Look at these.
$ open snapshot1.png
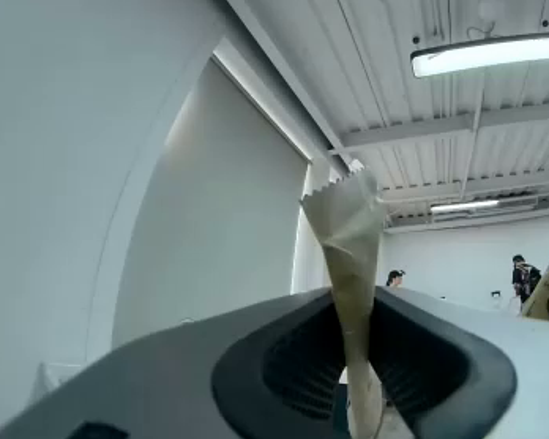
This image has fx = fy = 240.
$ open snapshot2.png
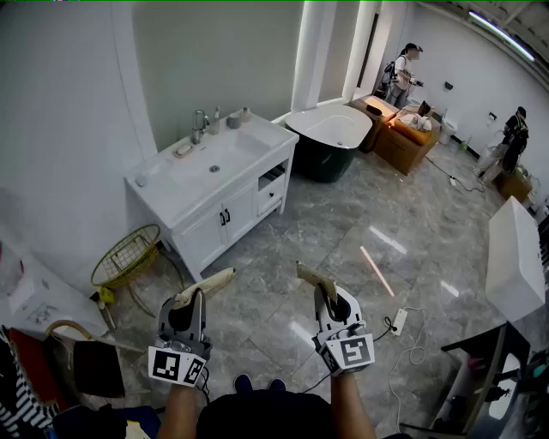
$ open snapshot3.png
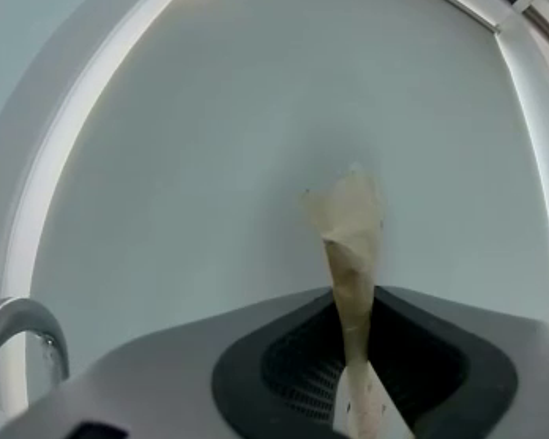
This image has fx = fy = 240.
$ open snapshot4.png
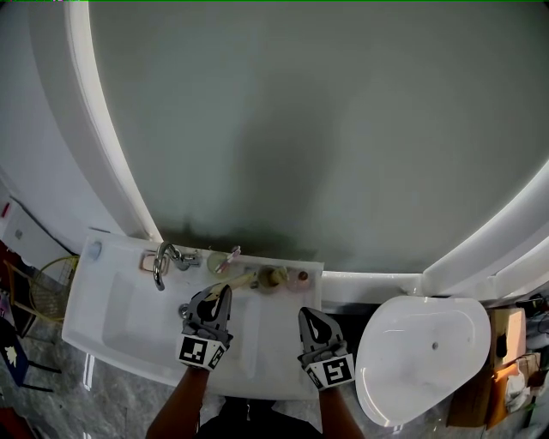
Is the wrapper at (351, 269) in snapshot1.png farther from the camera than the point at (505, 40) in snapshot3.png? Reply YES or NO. NO
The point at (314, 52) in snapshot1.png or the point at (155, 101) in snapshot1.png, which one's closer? The point at (155, 101) in snapshot1.png
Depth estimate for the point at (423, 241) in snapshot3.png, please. 0.5 m
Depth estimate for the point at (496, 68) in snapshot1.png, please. 1.2 m
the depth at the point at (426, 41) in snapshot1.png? 1.2 m
